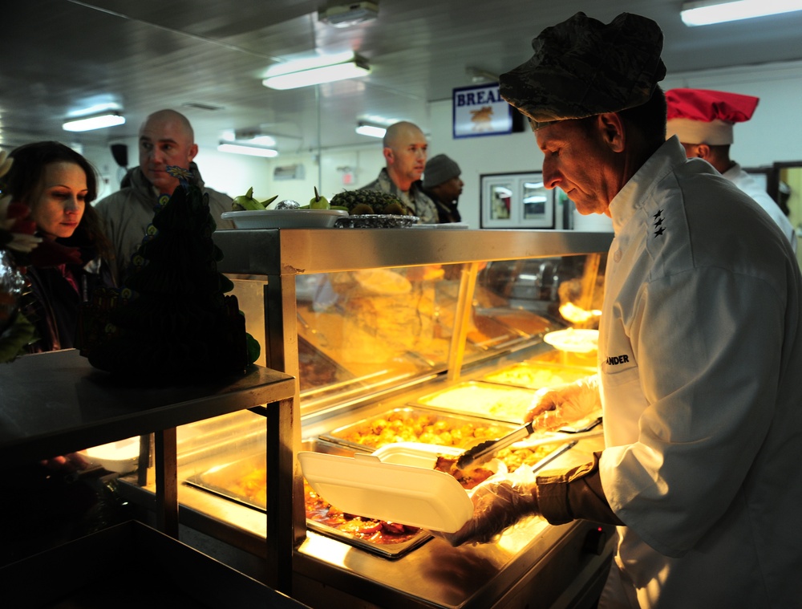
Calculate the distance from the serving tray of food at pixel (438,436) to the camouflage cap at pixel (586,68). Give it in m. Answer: 0.83 m.
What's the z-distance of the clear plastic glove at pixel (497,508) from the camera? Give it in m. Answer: 1.36 m.
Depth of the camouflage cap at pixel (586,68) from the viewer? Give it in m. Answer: 1.30 m.
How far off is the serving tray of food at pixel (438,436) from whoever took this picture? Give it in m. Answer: 1.86 m.
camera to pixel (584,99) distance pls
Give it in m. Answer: 1.30 m.
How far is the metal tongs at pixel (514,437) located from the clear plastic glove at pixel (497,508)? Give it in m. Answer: 0.31 m.
